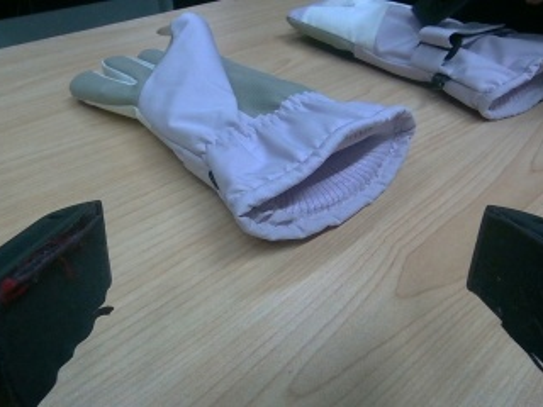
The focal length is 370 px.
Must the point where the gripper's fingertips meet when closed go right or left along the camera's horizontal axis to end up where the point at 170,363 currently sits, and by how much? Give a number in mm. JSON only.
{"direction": "left", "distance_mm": 40}

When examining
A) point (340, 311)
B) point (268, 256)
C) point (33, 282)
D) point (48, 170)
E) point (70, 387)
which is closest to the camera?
point (33, 282)

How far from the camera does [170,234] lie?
0.580 feet

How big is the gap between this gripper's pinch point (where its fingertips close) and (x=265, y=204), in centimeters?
5.3

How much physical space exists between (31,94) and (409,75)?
1.038ft

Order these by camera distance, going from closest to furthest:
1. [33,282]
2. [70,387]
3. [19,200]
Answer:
[33,282]
[70,387]
[19,200]

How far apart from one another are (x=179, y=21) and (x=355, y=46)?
16.1 centimetres

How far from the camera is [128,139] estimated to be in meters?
0.24

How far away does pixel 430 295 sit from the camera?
0.15m

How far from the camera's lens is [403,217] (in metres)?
0.19

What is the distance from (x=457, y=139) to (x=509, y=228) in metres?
0.18

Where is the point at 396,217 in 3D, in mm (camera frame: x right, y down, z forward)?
(62, 7, 187)

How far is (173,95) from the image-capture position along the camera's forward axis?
207mm

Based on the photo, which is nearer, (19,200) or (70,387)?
(70,387)

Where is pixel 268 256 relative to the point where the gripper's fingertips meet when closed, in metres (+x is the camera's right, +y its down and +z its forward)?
(-0.006, 0.017, 0.053)

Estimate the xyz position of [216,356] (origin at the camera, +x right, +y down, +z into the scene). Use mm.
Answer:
(-20, 55, 131)

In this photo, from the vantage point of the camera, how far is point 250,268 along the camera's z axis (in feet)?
0.53

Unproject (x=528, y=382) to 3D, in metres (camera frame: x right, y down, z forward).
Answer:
(0.086, 0.060, 0.126)

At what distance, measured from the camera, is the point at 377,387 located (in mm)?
124

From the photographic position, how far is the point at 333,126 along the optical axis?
18.2 centimetres

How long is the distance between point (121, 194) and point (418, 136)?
189 mm

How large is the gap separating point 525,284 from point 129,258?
146 millimetres

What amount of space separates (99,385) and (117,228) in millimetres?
79

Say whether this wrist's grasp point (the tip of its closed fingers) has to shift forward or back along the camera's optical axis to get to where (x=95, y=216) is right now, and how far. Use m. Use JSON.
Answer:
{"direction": "back", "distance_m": 0.034}

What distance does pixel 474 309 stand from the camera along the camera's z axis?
0.15m

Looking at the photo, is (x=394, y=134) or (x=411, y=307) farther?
(x=394, y=134)

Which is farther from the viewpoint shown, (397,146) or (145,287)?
(397,146)
